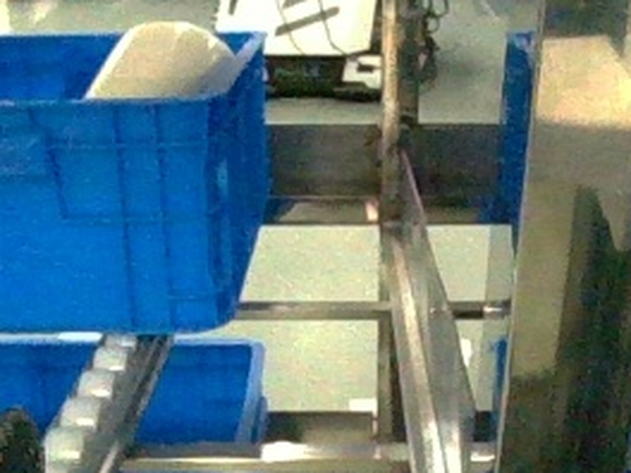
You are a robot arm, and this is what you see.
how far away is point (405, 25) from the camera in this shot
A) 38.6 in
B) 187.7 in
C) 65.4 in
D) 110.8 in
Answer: A
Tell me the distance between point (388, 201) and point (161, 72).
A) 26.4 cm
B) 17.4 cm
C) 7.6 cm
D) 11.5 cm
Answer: A
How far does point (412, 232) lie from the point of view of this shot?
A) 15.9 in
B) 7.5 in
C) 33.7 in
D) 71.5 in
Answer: C
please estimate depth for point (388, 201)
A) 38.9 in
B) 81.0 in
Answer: A
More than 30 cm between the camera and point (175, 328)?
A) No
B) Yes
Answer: B
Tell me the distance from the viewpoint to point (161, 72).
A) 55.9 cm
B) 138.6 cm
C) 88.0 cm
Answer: C
